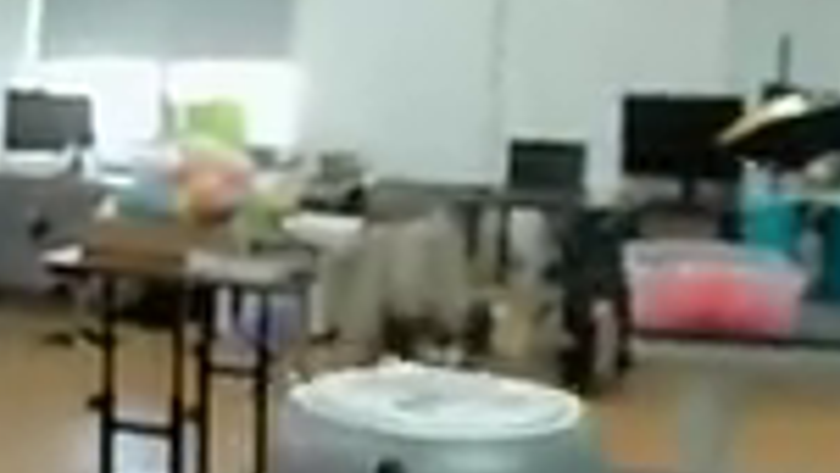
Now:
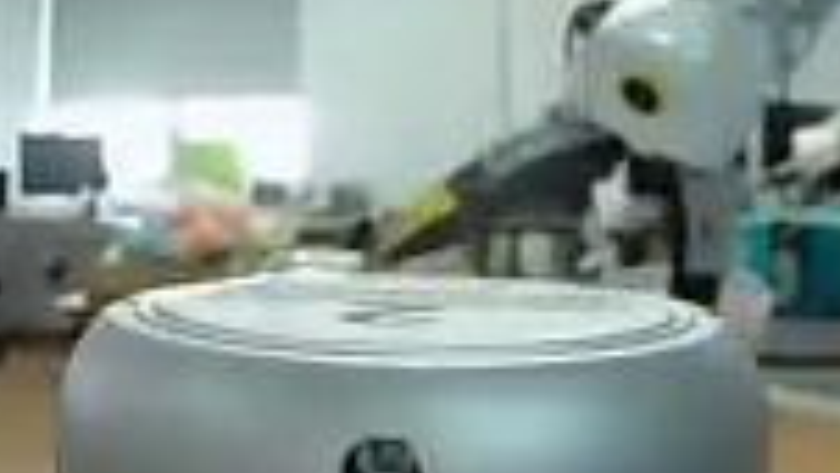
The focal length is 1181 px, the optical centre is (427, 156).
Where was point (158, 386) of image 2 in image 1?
moved
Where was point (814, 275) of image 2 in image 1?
out of view
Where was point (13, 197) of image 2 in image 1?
out of view
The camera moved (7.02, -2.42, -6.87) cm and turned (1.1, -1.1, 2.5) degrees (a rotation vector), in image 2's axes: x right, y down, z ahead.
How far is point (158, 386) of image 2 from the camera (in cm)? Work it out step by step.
In image 1: it moved, so can't triangulate
Depth by eye: about 7.6 cm
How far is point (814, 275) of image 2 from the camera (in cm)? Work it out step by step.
In image 1: out of view, so can't triangulate
Depth by eye: about 197.4 cm
